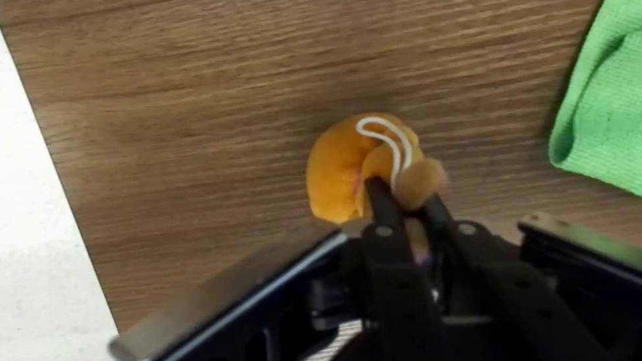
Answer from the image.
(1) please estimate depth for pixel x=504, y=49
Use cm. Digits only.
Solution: 21.6
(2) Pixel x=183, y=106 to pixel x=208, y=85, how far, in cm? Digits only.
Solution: 1.6
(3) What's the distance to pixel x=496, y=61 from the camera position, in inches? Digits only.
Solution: 8.6
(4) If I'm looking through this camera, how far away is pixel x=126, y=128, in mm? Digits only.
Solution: 237
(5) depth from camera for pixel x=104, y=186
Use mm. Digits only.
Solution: 250
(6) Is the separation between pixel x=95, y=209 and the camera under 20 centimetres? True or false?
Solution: False
